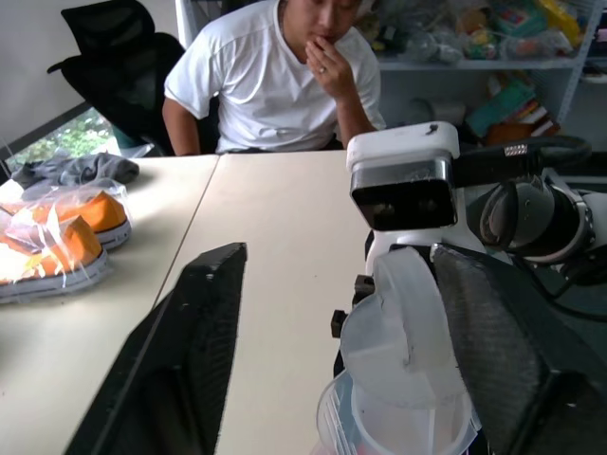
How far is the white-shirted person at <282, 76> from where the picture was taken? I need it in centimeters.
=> About 92.1 centimetres.
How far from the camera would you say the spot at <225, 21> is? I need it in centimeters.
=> About 87.8 centimetres.
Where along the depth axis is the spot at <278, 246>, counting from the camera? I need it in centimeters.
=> About 49.2 centimetres.
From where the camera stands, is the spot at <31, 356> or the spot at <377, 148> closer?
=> The spot at <377, 148>.
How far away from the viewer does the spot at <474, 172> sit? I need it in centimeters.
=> About 15.0 centimetres.
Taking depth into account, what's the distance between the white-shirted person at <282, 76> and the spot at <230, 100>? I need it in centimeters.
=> About 15.3 centimetres.
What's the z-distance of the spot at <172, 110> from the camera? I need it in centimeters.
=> About 99.6 centimetres.
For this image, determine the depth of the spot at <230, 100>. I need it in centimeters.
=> About 97.4 centimetres.
